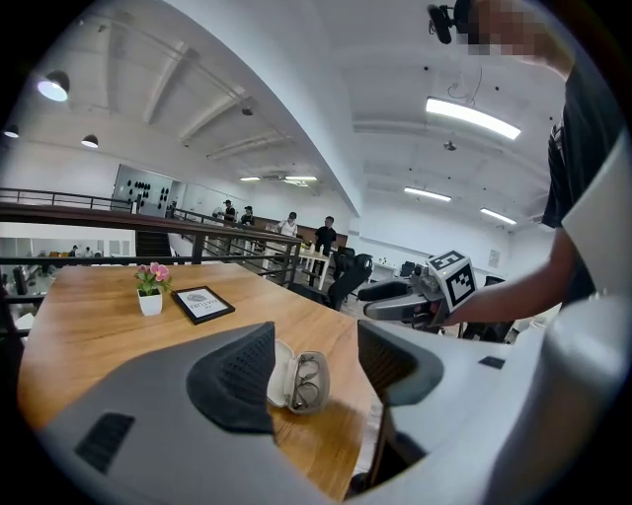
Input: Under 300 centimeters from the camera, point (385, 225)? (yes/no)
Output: no
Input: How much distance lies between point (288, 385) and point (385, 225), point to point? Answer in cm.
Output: 498.4 centimeters
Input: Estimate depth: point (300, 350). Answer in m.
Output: 0.378 meters
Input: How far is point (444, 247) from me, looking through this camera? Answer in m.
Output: 3.859 meters
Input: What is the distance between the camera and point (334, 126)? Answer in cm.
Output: 183.2 centimeters
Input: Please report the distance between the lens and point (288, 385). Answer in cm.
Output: 23.7 centimeters
